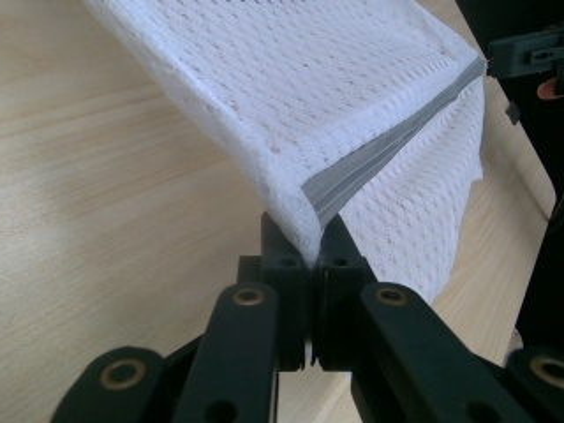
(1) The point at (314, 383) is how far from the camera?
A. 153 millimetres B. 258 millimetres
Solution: A
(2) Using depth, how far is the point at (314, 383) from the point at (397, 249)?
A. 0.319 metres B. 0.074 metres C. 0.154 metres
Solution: B
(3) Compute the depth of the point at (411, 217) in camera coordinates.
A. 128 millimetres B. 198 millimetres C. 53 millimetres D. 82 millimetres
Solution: B
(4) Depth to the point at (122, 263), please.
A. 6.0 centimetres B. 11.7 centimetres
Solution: B
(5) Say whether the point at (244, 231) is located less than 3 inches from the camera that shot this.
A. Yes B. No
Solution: B
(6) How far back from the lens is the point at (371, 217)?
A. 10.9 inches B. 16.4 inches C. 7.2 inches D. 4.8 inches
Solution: C
